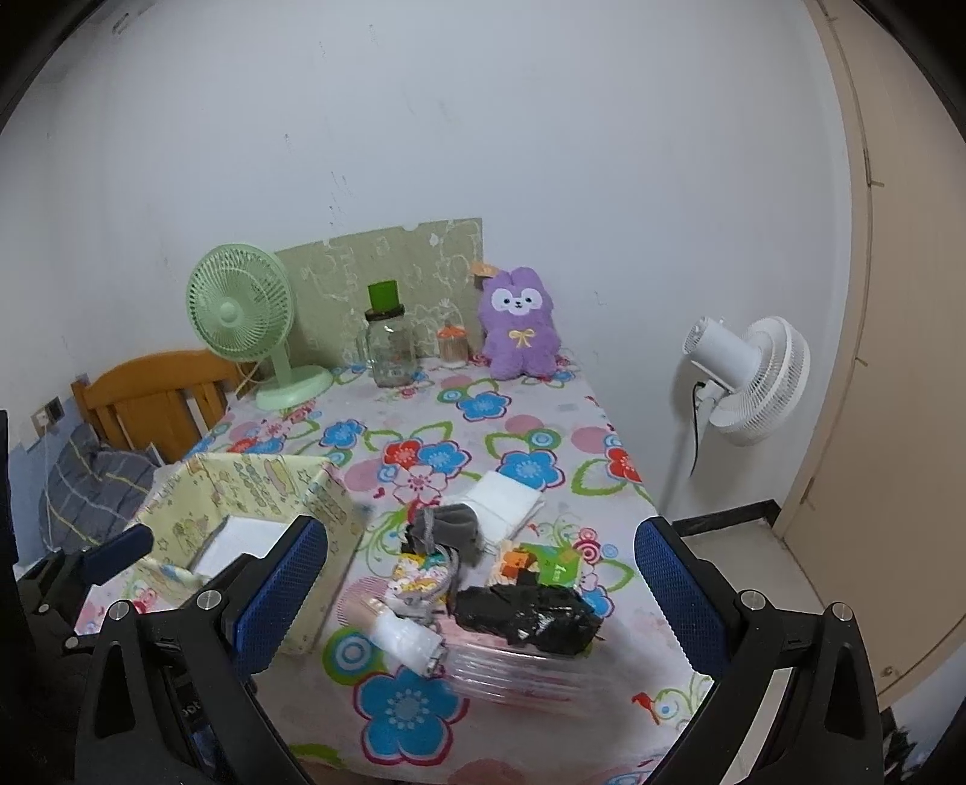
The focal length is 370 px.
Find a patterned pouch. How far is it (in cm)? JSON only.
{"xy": [416, 577], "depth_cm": 27.8}
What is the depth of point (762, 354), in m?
0.576
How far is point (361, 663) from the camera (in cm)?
23.2
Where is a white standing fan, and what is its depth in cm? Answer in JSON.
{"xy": [748, 375], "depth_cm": 59.0}
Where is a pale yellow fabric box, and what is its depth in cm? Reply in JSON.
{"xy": [253, 483], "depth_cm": 33.6}
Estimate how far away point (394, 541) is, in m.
0.348
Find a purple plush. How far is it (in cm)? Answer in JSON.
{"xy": [518, 326], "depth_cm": 63.2}
